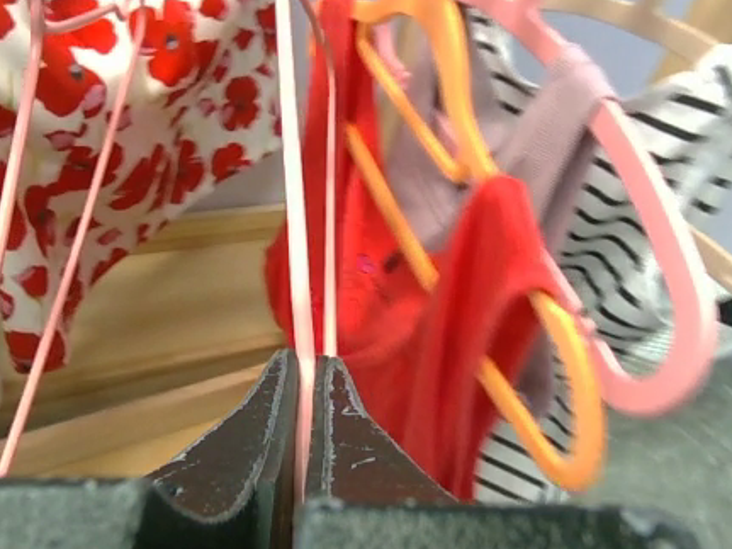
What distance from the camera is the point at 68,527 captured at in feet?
0.104

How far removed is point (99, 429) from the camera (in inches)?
23.79

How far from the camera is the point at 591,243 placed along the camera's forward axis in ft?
1.524

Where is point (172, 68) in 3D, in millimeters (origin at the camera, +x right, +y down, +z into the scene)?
(-137, -146, 469)

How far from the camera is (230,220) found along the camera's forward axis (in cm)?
86.7

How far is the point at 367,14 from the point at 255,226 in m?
0.538

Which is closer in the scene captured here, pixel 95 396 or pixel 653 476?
pixel 95 396

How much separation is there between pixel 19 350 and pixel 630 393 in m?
0.384

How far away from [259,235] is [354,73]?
19.96 inches

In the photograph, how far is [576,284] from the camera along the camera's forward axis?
0.484 meters

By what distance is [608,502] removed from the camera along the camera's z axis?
0.711m

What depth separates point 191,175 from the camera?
2.211ft

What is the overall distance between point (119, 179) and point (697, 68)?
0.386 metres

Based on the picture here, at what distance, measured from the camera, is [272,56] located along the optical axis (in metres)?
0.726

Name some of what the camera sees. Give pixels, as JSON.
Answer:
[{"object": "thin pink wire hanger", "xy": [294, 135]}]

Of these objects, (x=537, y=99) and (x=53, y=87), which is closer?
(x=537, y=99)

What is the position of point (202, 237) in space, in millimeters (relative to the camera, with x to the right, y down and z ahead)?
(-213, -49, 863)

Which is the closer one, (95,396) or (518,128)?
(518,128)
